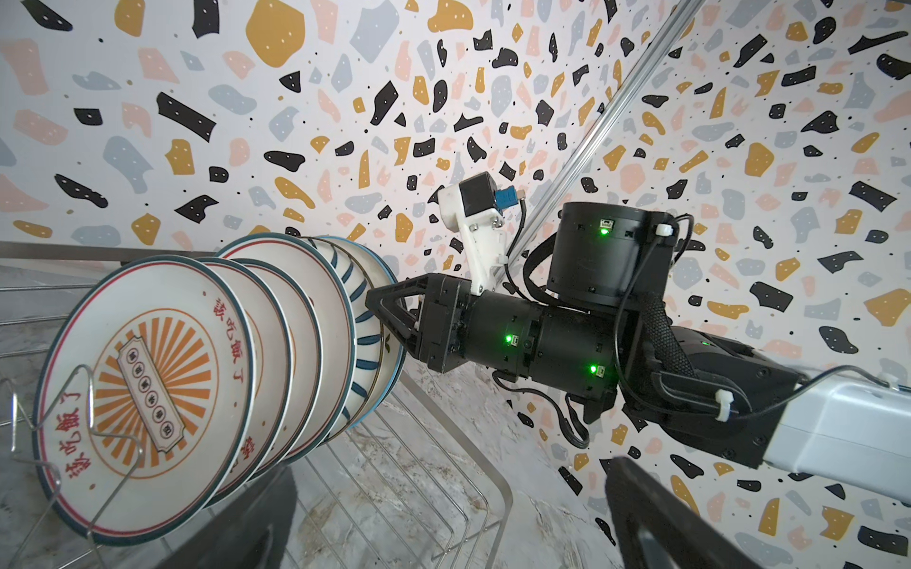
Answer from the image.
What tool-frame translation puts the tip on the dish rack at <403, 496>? 5.5 cm to the left, 29.3 cm down and 19.1 cm forward to get there.
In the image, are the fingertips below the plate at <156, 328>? Yes.
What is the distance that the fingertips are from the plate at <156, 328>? Close to 27.0 cm.
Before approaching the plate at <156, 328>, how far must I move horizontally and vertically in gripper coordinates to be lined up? The in-plane displacement from the gripper axis to the plate at <156, 328> amounts to 22.2 cm to the left and 3.9 cm down.
